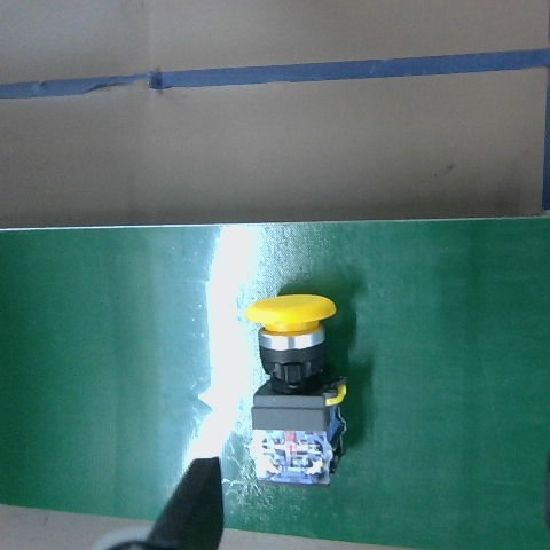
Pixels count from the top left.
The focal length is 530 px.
- sideways and up-down TCP shift to the yellow-capped button at pixel (291, 314): Left 3.3 cm, then up 3.3 cm.
- fingertips to the yellow-capped button at pixel (291, 314) along approach axis: 7.1 cm.
